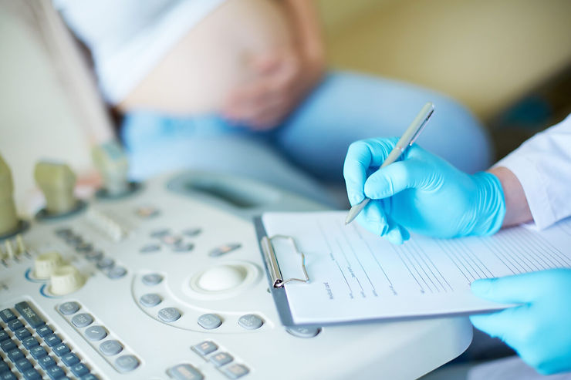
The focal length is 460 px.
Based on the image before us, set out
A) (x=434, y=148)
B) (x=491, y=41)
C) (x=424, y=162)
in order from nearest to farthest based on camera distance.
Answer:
(x=424, y=162), (x=434, y=148), (x=491, y=41)

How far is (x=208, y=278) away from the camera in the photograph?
0.39m

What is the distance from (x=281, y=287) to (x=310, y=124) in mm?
628

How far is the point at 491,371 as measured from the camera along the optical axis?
0.43m

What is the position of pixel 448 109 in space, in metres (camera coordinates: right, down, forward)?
(0.30, -0.15, 0.86)

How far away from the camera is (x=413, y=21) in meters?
1.43

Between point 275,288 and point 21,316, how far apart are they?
0.21 m

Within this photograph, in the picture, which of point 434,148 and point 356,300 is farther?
point 434,148

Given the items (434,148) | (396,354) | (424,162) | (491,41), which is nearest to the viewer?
(396,354)

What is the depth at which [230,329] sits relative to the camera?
1.12 ft

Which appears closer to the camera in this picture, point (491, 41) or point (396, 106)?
point (396, 106)

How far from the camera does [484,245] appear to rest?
416 millimetres

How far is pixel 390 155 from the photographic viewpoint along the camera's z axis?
0.42 meters

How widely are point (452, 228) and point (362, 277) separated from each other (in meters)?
0.12

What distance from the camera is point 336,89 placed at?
3.17 feet

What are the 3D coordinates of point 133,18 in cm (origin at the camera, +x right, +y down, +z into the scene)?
(-27, -31, 83)

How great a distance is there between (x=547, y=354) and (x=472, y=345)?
0.22m

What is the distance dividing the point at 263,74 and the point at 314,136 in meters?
0.16

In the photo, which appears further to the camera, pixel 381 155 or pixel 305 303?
pixel 381 155

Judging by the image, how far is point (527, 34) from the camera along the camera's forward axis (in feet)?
4.51

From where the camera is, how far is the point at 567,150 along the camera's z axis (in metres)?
0.47

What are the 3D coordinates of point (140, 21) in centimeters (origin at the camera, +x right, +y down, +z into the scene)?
(-26, -31, 84)

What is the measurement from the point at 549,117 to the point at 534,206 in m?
1.33
